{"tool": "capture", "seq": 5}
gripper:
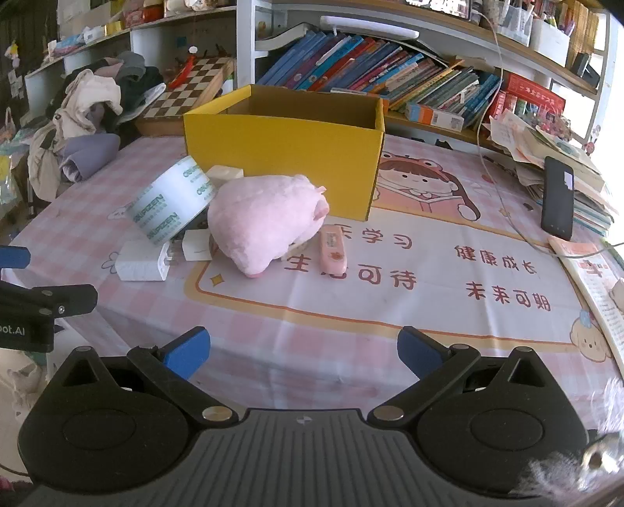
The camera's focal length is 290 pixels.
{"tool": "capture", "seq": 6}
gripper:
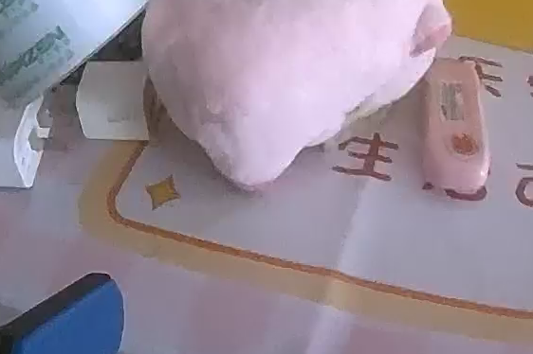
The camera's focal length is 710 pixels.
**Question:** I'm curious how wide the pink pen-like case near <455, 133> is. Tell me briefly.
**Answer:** My estimate is 0.9in.

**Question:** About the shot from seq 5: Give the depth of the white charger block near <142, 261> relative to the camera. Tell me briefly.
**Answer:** 9.9in, roughly.

